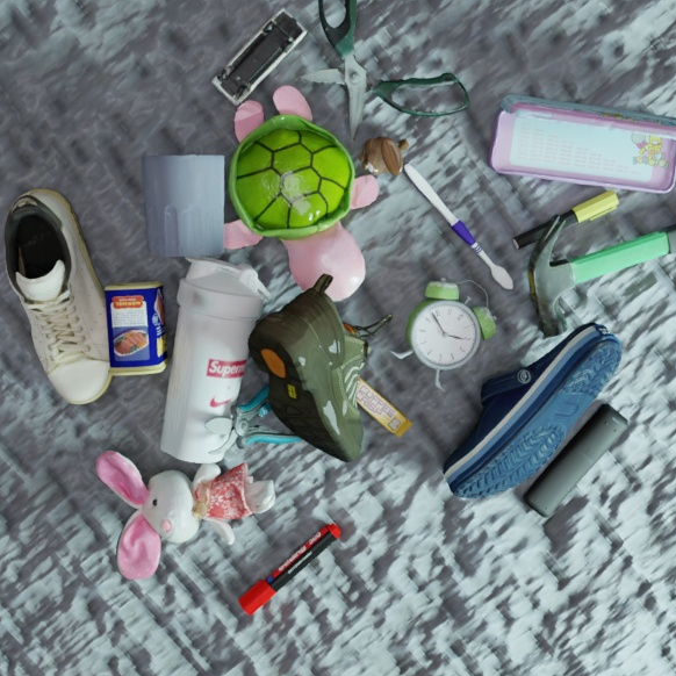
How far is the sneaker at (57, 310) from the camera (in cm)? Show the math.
Edge pixels: (22, 194), (96, 400)
Real span parallel to the image plane ≈ 23.6 cm
Span in pixels = √((96 − 22)² + (400 − 194)²) = 219 px
Focal length ≈ 1070 px
Distance = focal length × real span ÷ span in pixels = 1070 × 23.6 ÷ 219 = 115.3 cm
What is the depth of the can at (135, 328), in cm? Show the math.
Edge pixels: (133, 283), (140, 375)
Real span parallel to the image plane ≈ 10.0 cm
Span in pixels = √((140 − 133)² + (375 − 283)²) = 92 px
Distance = focal length × real span ÷ span in pixels = 1070 × 10.0 ÷ 92 = 116.3 cm
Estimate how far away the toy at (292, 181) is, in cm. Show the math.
Edge pixels: (301, 93), (301, 289)
Real span parallel to the image plane ≈ 21.2 cm
Span in pixels = 289 − 93 = 196 px
Distance = focal length × real span ÷ span in pixels = 1070 × 21.2 ÷ 196 = 115.7 cm
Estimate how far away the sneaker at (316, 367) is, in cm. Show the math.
Edge pixels: (281, 307), (360, 454)
Real span parallel to the image plane ≈ 18.2 cm
Span in pixels = √((360 − 281)² + (454 − 307)²) = 167 px
Distance = focal length × real span ÷ span in pixels = 1070 × 18.2 ÷ 167 = 116.6 cm
